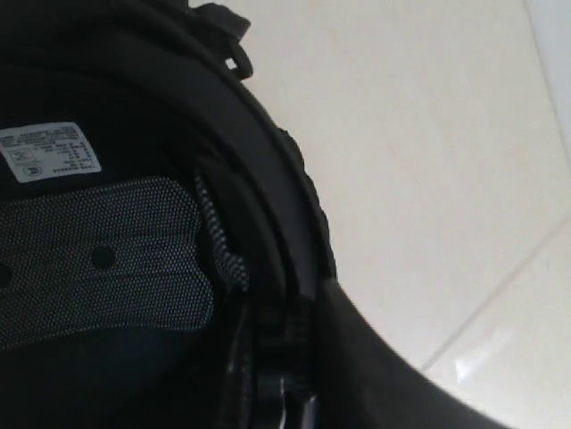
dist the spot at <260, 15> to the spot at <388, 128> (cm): 13
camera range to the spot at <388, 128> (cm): 34
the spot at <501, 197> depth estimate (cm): 42
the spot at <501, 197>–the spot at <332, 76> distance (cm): 22
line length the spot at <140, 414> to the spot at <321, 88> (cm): 27
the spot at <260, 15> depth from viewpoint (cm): 28
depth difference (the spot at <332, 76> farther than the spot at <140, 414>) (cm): 25
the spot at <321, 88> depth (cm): 31
